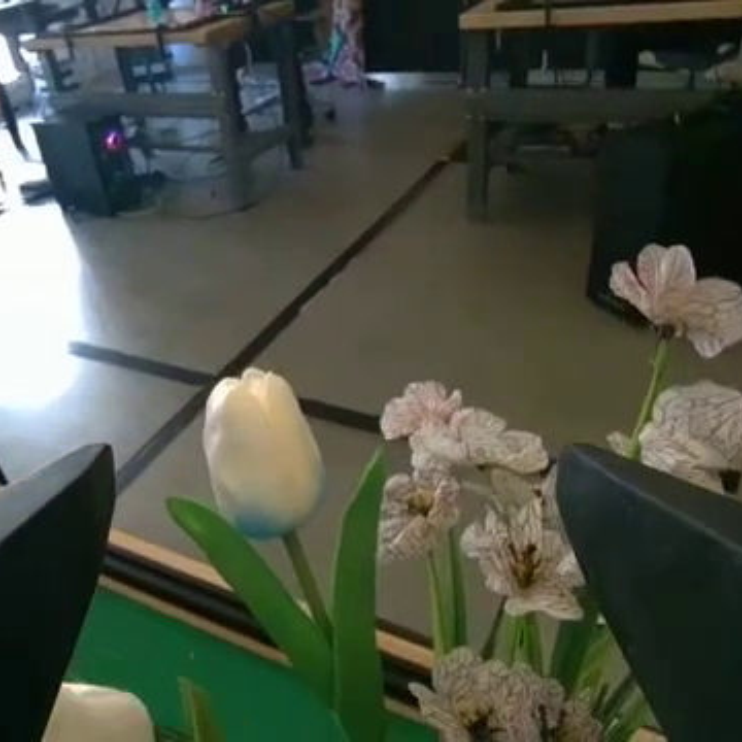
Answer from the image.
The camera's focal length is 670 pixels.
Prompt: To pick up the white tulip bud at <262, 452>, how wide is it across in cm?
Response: roughly 3.0 cm

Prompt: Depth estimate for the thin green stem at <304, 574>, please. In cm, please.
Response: roughly 19.7 cm

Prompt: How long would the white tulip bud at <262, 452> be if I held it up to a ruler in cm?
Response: roughly 4.6 cm

